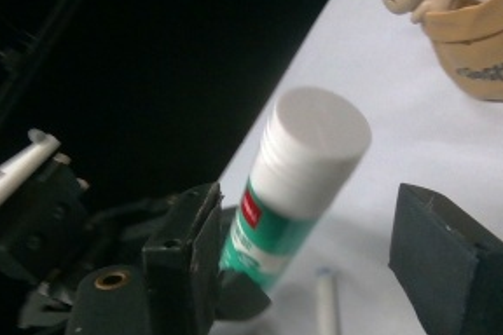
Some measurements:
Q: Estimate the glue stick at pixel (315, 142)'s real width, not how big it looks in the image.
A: 22mm or so.
